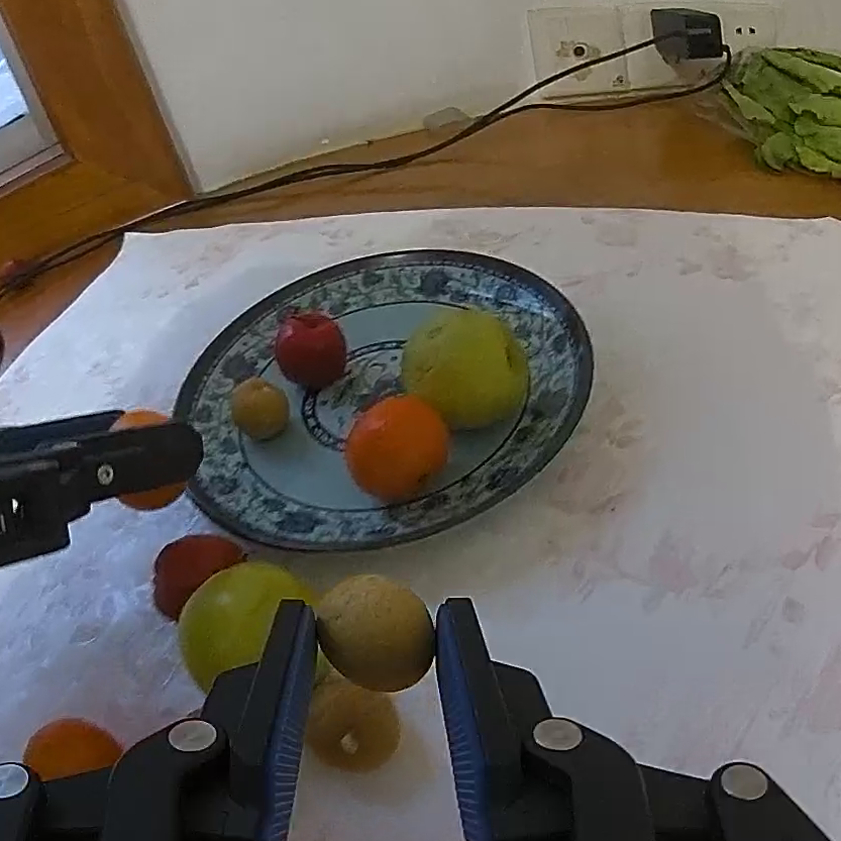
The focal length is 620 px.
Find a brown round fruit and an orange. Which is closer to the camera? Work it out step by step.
Brown round fruit: at (376, 631), depth ≈ 10.8 cm
Orange: at (71, 747), depth ≈ 15.5 cm
Comparison: 10.8 < 15.5
Answer: brown round fruit
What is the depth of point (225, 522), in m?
0.214
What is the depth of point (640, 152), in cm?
39.0
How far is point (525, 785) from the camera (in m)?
0.072
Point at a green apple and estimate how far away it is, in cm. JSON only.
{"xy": [232, 624], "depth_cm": 15.9}
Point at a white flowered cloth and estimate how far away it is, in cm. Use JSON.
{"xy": [782, 548], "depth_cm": 17.0}
